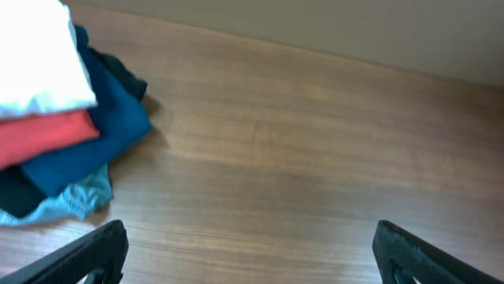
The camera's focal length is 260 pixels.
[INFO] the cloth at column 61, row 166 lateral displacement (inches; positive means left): +9.9
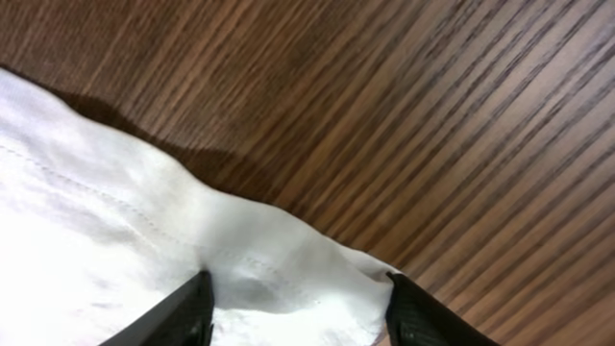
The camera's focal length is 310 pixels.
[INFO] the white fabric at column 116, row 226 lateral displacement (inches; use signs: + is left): +2.1
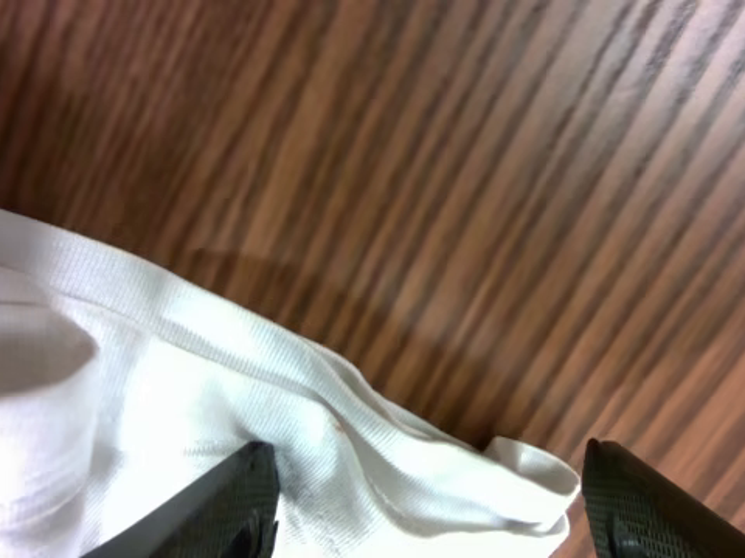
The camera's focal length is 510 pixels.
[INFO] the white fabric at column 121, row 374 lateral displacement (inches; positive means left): +2.1
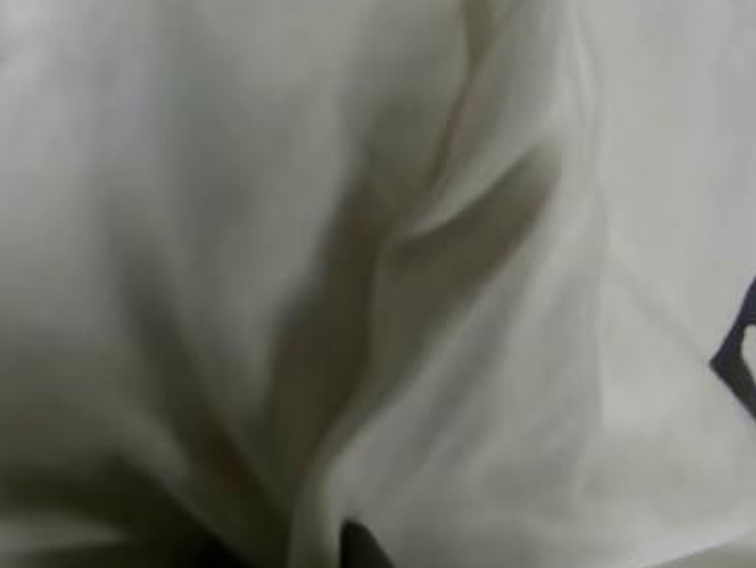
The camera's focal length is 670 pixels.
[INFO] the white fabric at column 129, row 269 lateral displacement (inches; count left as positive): +0.7
